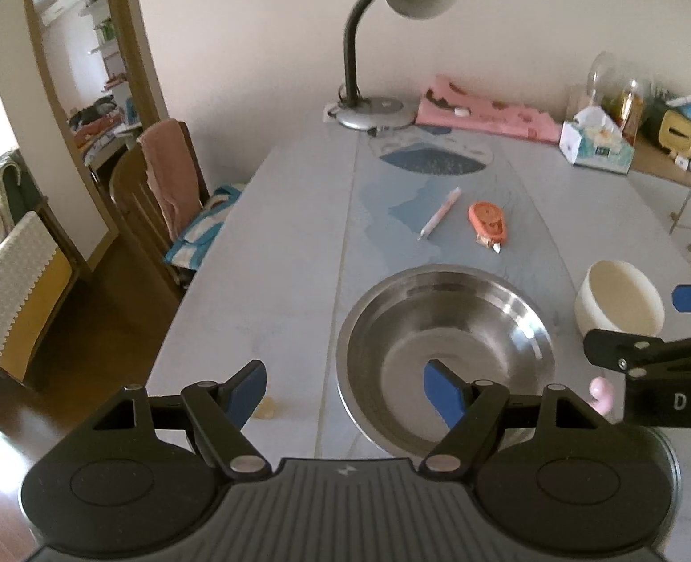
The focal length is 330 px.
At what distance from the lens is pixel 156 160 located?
31.13 inches

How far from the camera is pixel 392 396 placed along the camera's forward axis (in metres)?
0.278

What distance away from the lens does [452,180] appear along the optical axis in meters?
0.505

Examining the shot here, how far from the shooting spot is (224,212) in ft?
2.927

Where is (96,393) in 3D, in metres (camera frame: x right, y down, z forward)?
(-1.060, 0.473, 1.061)

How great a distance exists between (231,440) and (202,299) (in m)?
0.339

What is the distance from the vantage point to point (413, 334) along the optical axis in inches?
12.35

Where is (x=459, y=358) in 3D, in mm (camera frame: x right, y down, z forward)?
(108, 73, 297)

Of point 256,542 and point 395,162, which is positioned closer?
point 256,542

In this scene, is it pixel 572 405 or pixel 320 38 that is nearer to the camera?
pixel 572 405

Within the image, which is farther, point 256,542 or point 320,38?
point 320,38

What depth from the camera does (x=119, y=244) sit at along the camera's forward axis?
1.730 meters

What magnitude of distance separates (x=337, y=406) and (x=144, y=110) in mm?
2659

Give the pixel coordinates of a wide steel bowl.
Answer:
[443, 354]

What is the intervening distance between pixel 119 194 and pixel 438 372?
0.784 metres

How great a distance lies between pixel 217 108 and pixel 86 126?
9.310 ft

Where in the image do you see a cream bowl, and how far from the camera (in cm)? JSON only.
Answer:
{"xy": [621, 301], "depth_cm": 28.5}

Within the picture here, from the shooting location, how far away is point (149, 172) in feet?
2.553

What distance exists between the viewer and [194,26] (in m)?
0.675

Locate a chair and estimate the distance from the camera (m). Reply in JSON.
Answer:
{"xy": [157, 198], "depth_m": 0.815}
